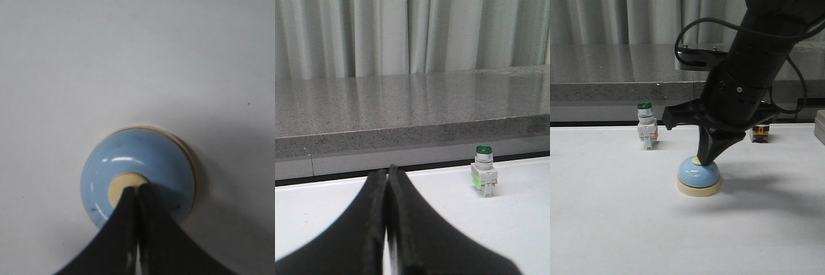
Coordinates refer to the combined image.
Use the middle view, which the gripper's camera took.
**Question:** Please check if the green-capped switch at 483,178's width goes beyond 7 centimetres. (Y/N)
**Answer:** N

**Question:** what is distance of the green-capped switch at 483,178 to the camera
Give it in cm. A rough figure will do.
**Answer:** ~45 centimetres

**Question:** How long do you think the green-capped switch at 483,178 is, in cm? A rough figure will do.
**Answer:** ~8 centimetres

